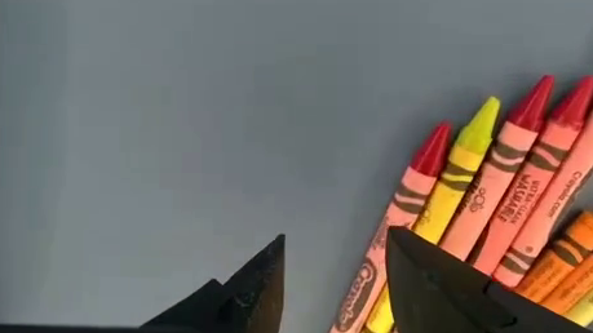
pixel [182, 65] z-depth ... 11.9 centimeters
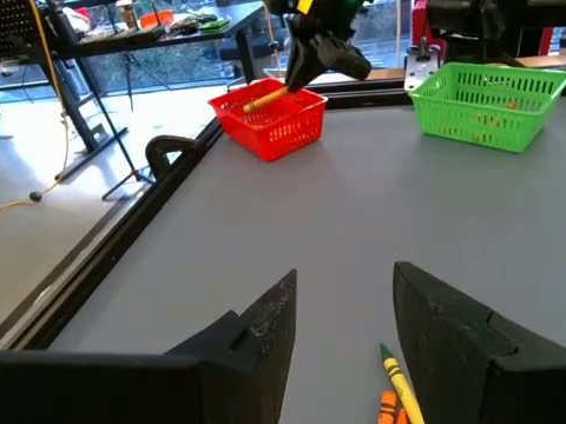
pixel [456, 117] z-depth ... 44.0 centimeters
